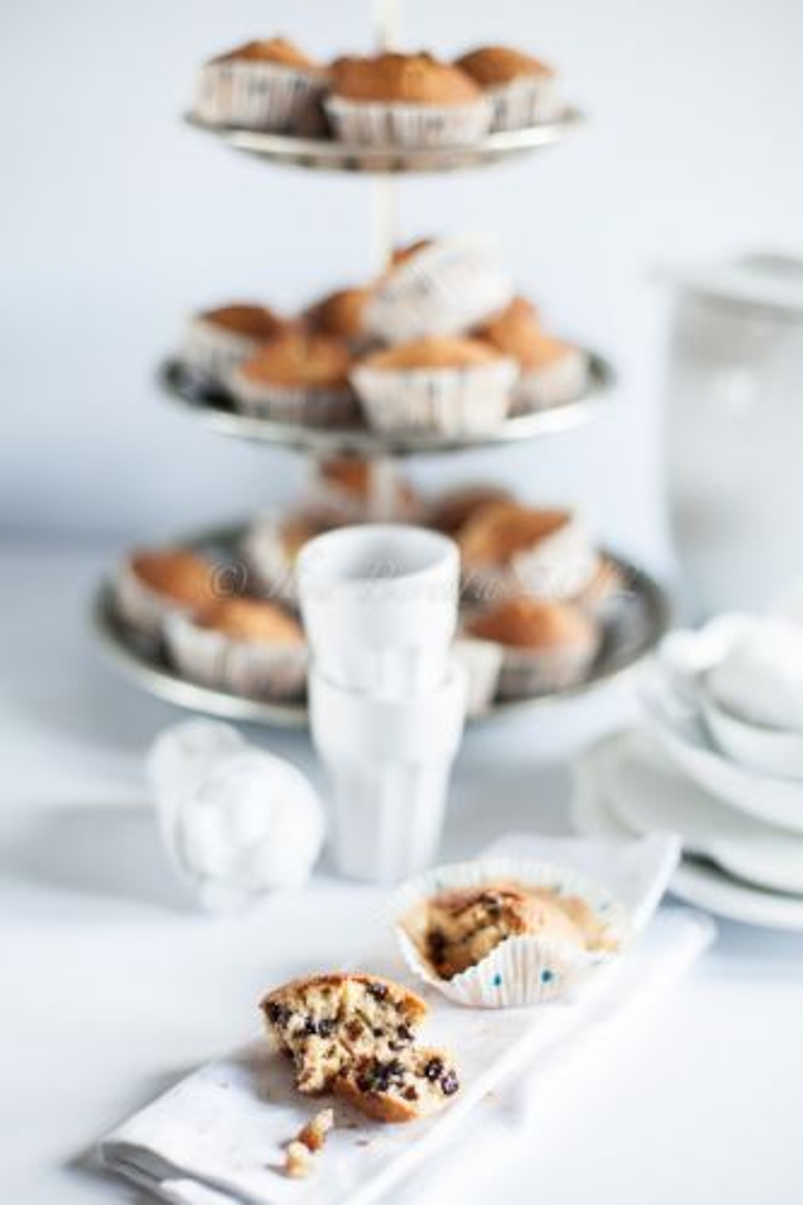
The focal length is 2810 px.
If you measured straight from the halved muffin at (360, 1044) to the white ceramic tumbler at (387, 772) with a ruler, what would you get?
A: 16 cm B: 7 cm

A

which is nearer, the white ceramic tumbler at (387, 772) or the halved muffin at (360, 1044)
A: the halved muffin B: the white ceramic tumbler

A

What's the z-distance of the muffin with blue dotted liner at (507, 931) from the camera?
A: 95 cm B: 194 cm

A

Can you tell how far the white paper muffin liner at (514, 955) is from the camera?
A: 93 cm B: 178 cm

A

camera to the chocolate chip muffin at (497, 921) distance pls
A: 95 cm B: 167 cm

A

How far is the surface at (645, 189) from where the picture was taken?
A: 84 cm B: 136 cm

B

